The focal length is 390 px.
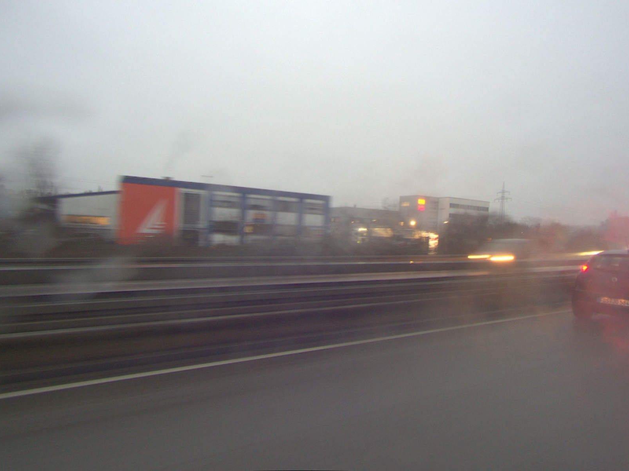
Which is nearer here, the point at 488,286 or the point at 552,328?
the point at 552,328

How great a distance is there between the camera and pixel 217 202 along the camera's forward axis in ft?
150

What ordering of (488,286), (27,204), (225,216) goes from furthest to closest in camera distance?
(225,216), (27,204), (488,286)

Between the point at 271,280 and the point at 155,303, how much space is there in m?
2.32

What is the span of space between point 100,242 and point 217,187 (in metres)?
26.8

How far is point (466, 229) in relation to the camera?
106 ft

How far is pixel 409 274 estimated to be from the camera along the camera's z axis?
8992mm

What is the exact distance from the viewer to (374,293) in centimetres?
737

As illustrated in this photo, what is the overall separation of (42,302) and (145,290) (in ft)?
4.65

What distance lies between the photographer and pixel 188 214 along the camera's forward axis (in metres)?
43.8

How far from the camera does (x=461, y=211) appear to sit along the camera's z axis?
106 ft

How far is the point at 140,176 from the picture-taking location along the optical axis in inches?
1616

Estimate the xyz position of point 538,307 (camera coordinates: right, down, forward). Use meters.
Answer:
(4.04, 1.25, 7.09)

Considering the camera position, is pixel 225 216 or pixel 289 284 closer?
pixel 289 284

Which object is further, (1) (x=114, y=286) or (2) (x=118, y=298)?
(1) (x=114, y=286)

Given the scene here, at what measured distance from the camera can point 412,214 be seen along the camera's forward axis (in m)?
59.0

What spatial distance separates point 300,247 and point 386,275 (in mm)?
13899

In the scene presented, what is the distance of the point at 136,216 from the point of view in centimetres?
4108

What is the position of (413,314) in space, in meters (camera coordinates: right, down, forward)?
(1.89, 1.45, 7.45)

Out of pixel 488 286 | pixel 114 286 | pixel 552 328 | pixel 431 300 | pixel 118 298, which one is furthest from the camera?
pixel 488 286

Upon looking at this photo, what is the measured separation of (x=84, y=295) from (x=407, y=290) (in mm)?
5782

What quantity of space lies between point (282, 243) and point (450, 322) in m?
15.1

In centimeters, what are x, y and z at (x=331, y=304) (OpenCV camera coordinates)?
(34, 136, 794)
